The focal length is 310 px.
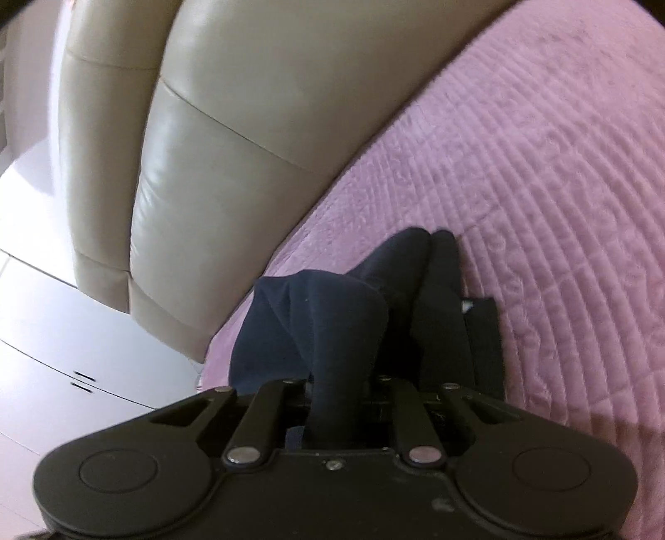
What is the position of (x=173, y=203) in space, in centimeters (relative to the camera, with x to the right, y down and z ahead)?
(-31.0, -15.8, 51.5)

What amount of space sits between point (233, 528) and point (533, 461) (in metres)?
0.06

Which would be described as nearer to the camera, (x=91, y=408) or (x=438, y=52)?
(x=438, y=52)

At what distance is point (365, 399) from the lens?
0.09m

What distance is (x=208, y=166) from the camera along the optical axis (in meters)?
0.45

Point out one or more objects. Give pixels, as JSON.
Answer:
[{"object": "navy garment", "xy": [341, 324]}]

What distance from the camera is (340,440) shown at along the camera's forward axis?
80 millimetres

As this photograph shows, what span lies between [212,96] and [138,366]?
1522 millimetres

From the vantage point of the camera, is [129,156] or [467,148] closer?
[467,148]

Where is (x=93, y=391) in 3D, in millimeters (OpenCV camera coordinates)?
(-1256, 546, 1156)

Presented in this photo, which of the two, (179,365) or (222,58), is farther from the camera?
(179,365)

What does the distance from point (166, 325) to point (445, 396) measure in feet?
3.15

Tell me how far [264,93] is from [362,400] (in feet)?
1.32

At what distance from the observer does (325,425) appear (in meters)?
0.08

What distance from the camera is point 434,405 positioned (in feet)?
0.27

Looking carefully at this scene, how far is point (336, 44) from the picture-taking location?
0.28 metres

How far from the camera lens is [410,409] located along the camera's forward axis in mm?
73

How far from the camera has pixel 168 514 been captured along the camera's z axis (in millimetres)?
35
